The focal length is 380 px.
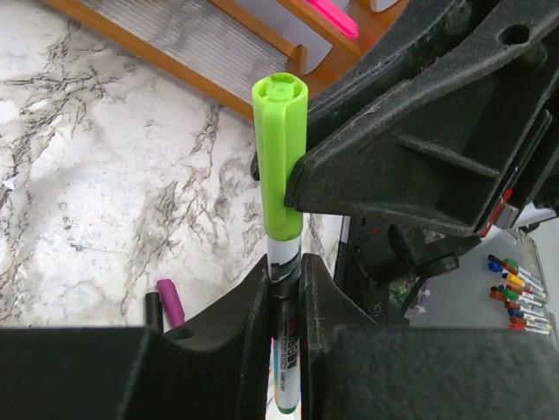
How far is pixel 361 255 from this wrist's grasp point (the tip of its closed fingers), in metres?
0.326

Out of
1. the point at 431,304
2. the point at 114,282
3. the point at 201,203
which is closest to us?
the point at 114,282

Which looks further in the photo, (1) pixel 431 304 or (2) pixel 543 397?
(1) pixel 431 304

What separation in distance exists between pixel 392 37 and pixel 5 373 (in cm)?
12.9

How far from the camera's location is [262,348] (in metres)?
0.098

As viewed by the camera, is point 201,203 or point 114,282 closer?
point 114,282

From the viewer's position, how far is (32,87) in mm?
337

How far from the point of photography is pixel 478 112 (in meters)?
0.123

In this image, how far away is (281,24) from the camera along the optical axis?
22.30 inches

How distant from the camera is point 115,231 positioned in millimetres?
322

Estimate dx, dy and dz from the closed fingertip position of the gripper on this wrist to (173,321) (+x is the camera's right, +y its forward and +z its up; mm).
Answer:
(-89, 161, -69)

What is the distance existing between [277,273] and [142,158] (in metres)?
0.292

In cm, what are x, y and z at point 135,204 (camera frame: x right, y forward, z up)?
(-12.6, 34.3, 0.5)

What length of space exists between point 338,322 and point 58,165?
312 millimetres

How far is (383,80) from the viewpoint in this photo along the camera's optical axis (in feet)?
0.369

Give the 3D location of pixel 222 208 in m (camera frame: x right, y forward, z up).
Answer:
(-0.058, 0.394, 0.001)

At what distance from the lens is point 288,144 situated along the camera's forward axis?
3.45 inches

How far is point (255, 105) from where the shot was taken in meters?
0.085

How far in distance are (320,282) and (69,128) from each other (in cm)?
31.4

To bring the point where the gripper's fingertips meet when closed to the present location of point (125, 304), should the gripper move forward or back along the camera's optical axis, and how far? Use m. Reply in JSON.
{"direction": "forward", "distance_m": 0.152}

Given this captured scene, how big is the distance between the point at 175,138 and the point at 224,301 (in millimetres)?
332

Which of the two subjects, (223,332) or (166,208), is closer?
(223,332)

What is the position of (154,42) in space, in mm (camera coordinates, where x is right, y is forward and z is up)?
(-136, 424, 182)

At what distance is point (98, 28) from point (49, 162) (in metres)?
0.153

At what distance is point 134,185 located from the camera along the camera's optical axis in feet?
1.148

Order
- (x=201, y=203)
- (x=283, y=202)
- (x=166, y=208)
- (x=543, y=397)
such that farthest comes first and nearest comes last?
(x=201, y=203), (x=166, y=208), (x=283, y=202), (x=543, y=397)

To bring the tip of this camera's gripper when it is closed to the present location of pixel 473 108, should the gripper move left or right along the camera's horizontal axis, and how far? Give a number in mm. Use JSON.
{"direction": "right", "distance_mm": 60}
